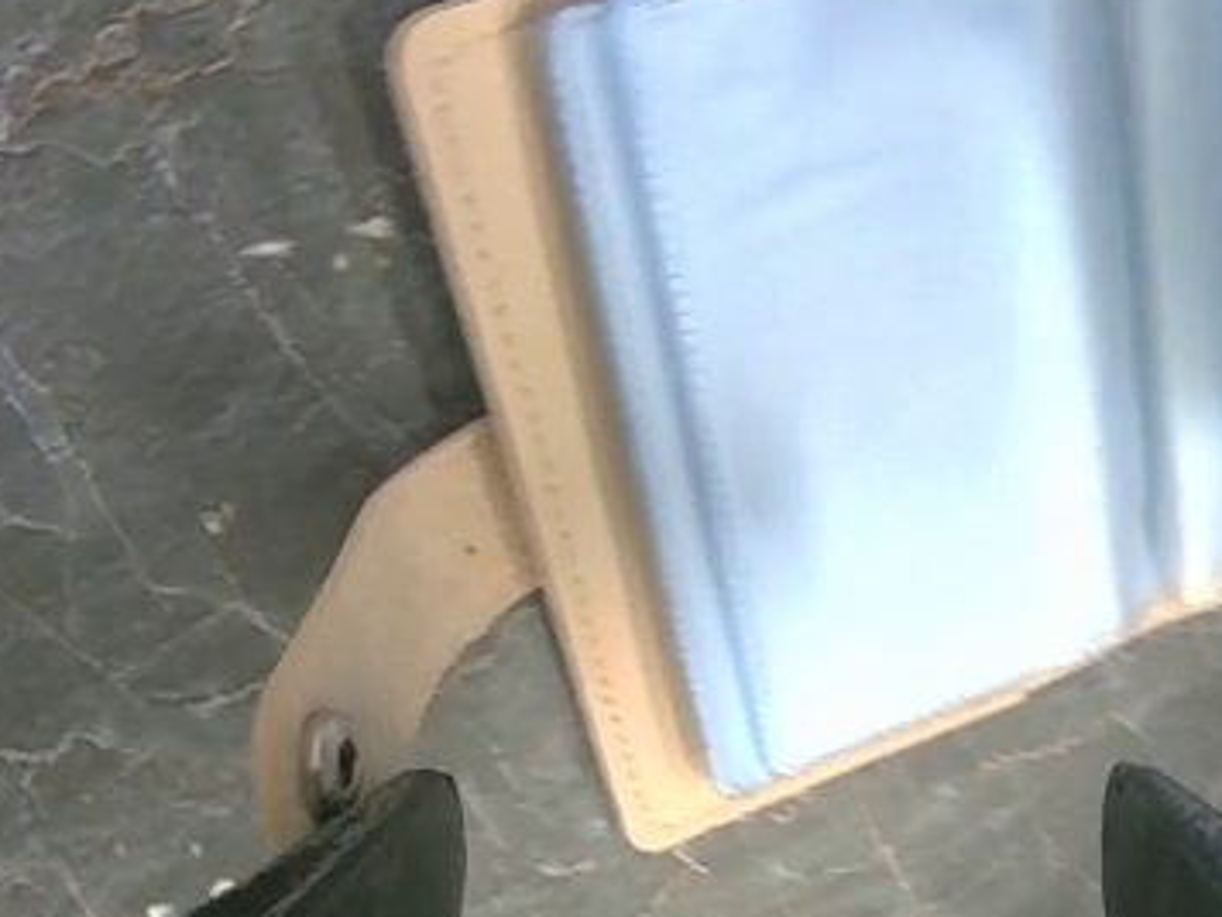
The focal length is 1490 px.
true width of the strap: 17 mm
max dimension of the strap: 45 mm
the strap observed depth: 166 mm
